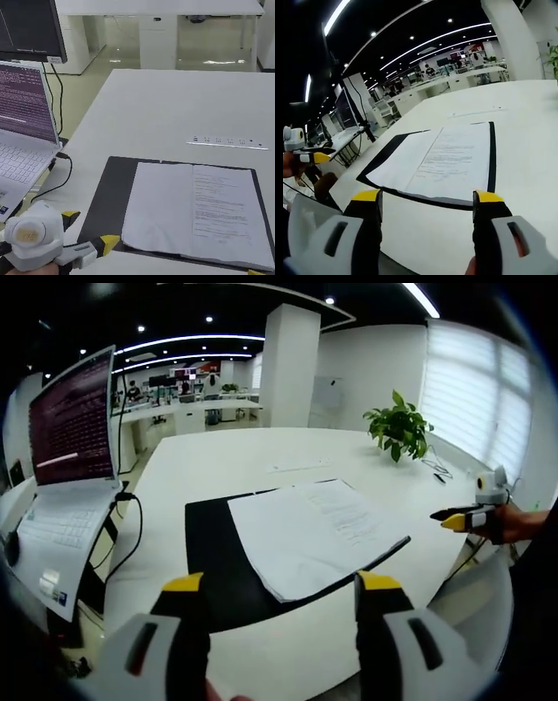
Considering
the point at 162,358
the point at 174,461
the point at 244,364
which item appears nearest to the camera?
the point at 174,461

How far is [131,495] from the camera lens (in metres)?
0.234

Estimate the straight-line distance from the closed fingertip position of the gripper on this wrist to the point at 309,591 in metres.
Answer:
0.182

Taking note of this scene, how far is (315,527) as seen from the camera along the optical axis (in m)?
0.391

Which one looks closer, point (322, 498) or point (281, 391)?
point (322, 498)

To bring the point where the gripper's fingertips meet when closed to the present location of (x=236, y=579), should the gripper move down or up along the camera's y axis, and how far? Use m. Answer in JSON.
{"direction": "down", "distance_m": 0.088}

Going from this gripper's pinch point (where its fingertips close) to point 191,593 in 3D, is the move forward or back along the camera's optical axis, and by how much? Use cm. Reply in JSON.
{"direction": "back", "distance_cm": 4.0}

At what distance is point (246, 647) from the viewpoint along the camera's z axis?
179 mm

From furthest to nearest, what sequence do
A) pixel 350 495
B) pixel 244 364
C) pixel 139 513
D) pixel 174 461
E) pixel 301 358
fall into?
pixel 244 364
pixel 301 358
pixel 174 461
pixel 350 495
pixel 139 513

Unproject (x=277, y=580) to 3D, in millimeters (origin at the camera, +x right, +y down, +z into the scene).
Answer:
(-5, 146, 276)

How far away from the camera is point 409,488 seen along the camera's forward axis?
62.3 cm

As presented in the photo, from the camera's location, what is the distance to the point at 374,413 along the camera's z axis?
89.1 cm

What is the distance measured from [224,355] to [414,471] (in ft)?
24.750

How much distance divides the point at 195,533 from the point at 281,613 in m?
0.233

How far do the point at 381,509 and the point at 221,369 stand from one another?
25.816 ft

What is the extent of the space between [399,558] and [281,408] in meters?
2.908

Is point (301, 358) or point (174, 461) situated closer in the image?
point (174, 461)

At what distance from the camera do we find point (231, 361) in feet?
19.329

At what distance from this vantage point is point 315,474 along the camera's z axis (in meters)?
0.630

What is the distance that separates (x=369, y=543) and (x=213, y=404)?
2.587 m

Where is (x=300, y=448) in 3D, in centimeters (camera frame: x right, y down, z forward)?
(9.2, -20.4, 85.3)

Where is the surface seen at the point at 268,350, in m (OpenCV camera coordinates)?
(-0.200, -2.363, 2.402)

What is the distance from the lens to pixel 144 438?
262.8cm

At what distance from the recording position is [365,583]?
8.8 centimetres

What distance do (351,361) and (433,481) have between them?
293.4 cm

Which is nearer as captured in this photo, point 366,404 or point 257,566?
point 257,566

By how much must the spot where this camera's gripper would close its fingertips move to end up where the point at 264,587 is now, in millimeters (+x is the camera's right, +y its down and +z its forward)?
(-30, 96, 153)
